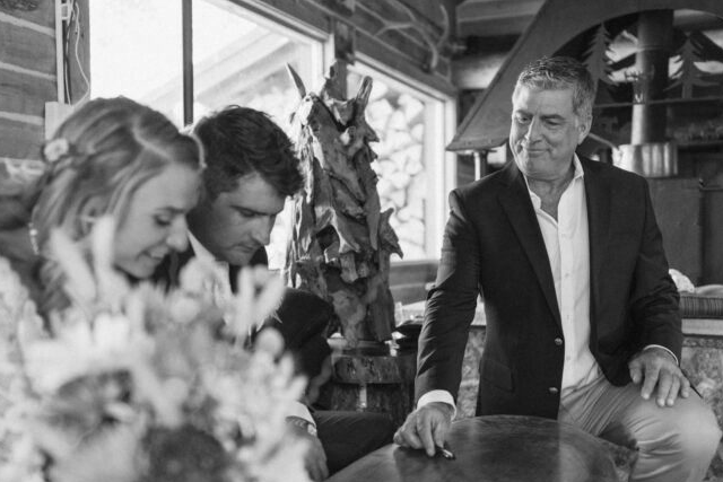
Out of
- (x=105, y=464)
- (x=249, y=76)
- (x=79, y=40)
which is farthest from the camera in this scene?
(x=249, y=76)

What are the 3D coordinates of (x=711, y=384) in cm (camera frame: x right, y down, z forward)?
(162, 66, 348)

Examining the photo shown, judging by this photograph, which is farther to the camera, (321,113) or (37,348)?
(321,113)

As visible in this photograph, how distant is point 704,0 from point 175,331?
380 centimetres

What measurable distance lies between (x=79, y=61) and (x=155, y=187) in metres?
1.82

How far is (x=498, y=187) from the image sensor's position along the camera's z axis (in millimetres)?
2553

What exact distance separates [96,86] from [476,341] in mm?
2138

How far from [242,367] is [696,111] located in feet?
21.1

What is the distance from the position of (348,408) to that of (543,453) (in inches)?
54.0

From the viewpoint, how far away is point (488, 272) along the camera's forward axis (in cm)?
252

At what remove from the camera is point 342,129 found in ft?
9.96

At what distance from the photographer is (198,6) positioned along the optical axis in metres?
4.03

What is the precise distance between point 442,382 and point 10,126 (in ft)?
5.32

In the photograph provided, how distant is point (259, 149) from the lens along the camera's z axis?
1.91 m

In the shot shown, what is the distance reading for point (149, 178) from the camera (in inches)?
49.0

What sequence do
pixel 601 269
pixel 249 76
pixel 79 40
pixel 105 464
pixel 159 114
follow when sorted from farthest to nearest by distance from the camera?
1. pixel 249 76
2. pixel 79 40
3. pixel 601 269
4. pixel 159 114
5. pixel 105 464

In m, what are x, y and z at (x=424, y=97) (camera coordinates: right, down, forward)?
(0.56, -1.26, 6.88)

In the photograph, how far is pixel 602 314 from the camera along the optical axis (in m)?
2.39

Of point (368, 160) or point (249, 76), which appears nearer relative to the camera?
point (368, 160)

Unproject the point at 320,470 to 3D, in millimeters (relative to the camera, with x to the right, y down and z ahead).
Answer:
(-91, 506, 1672)

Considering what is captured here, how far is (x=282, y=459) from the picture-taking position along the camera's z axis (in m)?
0.79

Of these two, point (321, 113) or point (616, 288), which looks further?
point (321, 113)

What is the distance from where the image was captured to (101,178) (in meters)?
1.22
